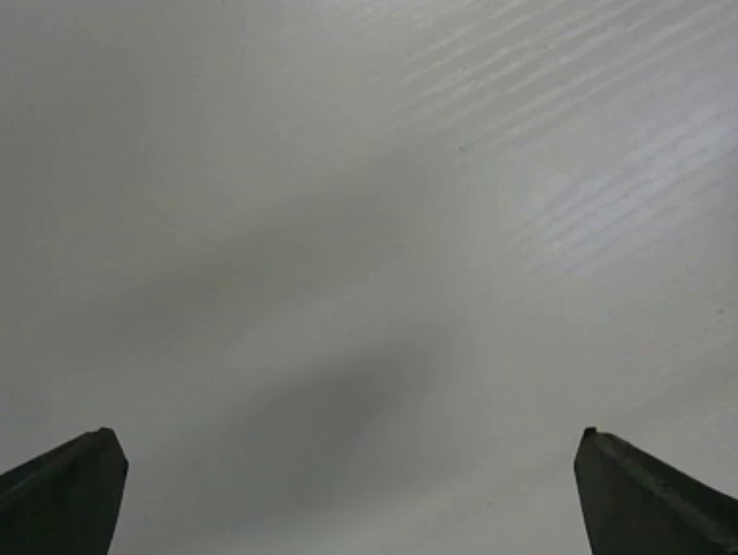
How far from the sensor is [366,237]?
7.66 inches

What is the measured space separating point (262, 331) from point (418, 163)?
2.30 inches

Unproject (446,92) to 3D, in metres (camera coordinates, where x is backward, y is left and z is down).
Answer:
(-0.185, -0.018, -0.043)

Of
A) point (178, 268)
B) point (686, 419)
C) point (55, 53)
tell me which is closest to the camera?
point (55, 53)

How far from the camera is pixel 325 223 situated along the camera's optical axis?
0.19 meters

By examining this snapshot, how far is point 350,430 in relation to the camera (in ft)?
0.70

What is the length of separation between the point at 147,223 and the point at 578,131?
108mm

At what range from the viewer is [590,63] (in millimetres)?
187

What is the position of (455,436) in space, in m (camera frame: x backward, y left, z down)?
(-0.220, -0.025, 0.047)

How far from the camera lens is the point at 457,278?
202 mm

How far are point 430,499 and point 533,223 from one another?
8.9 centimetres

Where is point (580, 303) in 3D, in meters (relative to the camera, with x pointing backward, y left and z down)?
(-0.210, -0.058, 0.007)

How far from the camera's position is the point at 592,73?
0.19 m

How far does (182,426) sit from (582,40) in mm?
141

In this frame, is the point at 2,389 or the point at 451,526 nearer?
the point at 2,389

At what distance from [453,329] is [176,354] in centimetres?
7.4

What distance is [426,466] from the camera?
223 mm

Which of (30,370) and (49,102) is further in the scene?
(30,370)

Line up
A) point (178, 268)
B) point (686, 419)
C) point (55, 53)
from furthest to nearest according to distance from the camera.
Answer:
1. point (686, 419)
2. point (178, 268)
3. point (55, 53)

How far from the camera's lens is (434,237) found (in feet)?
0.65

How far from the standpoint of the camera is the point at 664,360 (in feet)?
0.72

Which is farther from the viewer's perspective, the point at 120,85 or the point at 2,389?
the point at 2,389

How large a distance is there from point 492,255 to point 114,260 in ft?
0.31
